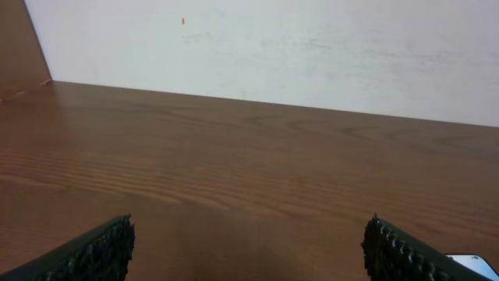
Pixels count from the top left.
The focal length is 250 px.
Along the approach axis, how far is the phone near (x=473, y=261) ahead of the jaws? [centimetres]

11.4 centimetres.

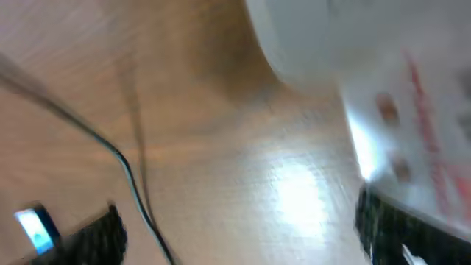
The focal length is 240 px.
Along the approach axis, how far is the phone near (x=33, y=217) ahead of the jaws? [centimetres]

15.0 centimetres.

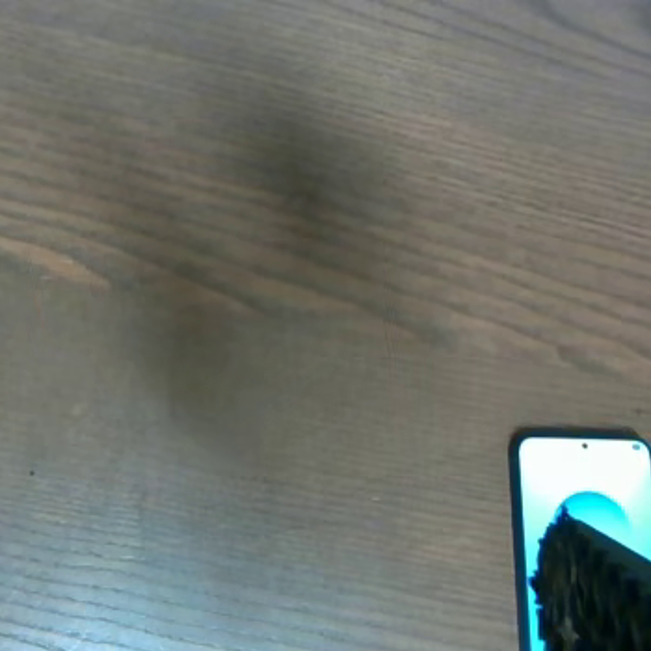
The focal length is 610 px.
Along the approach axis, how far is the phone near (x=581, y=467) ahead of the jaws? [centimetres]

17.4 centimetres.

